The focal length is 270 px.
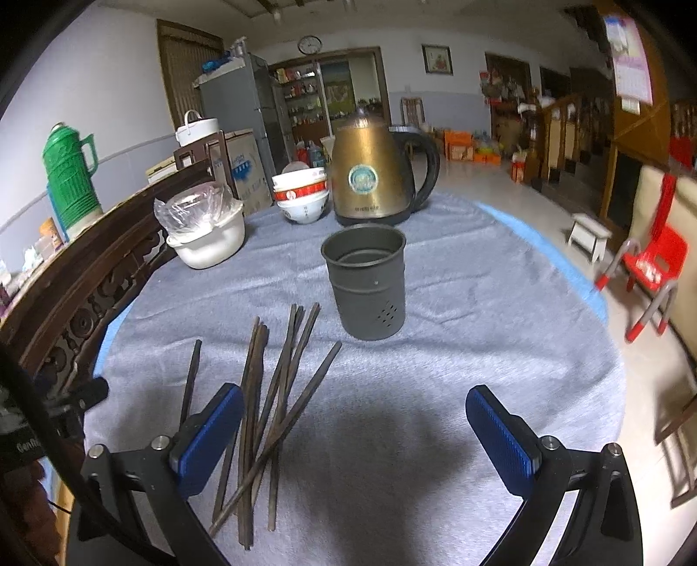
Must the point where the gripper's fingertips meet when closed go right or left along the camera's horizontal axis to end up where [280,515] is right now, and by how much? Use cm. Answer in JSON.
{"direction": "left", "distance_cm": 5.9}

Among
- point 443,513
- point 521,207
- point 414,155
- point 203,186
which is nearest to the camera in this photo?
point 443,513

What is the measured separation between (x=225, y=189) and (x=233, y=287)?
0.737ft

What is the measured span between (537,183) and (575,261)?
1.57 m

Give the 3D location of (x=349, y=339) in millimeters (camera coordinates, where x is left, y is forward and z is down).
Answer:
(4, 296, 36)

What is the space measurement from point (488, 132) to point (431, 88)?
1293 millimetres

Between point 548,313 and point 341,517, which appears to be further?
point 548,313

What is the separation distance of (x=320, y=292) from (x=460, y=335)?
0.19 m

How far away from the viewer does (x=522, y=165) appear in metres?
2.38

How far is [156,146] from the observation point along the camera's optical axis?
4.757 feet

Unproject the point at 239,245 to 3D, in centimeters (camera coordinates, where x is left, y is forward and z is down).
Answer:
(23.9, 52.2, -13.0)

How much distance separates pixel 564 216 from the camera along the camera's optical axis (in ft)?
5.80

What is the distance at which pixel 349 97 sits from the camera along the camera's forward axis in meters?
3.65

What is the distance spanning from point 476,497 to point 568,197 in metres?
2.88

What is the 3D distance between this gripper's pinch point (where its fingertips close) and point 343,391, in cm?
12.6

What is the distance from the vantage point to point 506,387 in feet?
0.71

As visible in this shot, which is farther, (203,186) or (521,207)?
(521,207)

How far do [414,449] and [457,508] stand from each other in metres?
0.06

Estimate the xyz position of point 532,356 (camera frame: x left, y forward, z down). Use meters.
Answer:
(-0.188, 0.231, 0.052)

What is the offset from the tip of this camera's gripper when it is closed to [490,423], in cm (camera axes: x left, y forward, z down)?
(-4.7, -5.0, 0.4)

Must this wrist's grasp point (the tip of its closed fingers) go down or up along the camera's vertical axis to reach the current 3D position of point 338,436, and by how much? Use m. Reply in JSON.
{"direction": "down", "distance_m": 0.075}

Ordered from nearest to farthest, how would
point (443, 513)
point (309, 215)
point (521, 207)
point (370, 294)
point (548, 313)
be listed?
point (443, 513) < point (370, 294) < point (548, 313) < point (309, 215) < point (521, 207)

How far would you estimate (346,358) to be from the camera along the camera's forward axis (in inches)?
10.82

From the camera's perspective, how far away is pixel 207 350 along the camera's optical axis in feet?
1.01

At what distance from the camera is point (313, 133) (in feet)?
12.29

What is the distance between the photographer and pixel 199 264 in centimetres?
47.7

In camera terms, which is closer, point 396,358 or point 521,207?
point 396,358
